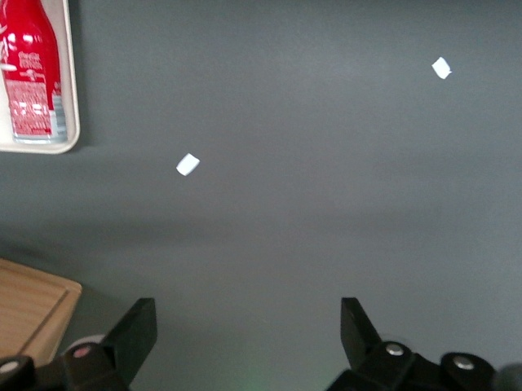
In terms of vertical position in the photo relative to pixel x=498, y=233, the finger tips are further down.
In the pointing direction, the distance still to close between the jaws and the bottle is 19.5 centimeters.
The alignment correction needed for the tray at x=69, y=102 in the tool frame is 22.7 centimeters to the left and 13.7 centimeters up.
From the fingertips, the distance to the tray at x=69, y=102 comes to 35.7 centimeters.
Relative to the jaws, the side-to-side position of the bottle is 23.8 centimeters to the left.
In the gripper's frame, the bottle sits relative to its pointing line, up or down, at 17.2 centimeters up.
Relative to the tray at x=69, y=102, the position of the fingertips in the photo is lower.
